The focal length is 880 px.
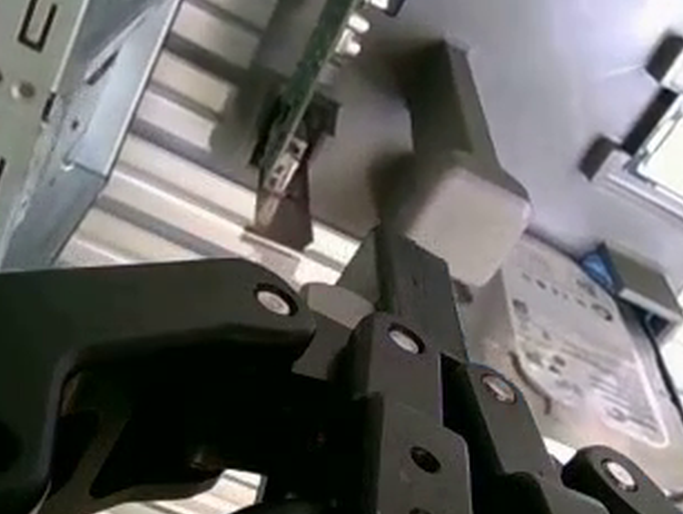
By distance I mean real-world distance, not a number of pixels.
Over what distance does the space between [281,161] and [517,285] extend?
10.4 cm

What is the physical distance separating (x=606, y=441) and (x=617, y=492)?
0.570ft

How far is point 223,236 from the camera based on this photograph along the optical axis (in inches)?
15.61

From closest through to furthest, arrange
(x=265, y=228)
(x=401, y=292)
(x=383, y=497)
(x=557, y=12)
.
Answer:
(x=383, y=497), (x=401, y=292), (x=265, y=228), (x=557, y=12)

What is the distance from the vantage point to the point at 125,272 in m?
0.105

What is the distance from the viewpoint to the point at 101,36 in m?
0.211

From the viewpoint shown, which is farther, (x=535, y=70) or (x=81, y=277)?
(x=535, y=70)

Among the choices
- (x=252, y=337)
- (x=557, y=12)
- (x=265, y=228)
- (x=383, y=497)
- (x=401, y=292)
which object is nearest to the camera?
(x=383, y=497)

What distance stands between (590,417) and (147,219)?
0.696ft

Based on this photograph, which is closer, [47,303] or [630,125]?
[47,303]

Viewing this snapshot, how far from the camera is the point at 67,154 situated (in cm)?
34.5

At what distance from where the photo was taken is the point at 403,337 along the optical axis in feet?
0.405

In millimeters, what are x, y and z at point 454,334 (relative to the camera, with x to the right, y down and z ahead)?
(18, 12, 136)

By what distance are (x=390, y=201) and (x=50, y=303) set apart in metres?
0.292

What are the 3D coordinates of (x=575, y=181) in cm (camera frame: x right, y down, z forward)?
(9.9, -3.2, 37.1)

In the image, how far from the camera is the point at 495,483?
0.103 m

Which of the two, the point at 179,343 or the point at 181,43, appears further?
the point at 181,43

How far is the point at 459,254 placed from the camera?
0.773 feet

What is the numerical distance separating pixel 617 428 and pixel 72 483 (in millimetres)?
225

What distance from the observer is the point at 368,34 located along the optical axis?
0.346 metres

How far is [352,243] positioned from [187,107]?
9.2 cm

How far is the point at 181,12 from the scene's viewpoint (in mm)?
351

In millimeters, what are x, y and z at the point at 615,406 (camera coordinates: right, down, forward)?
(93, 51, 293)
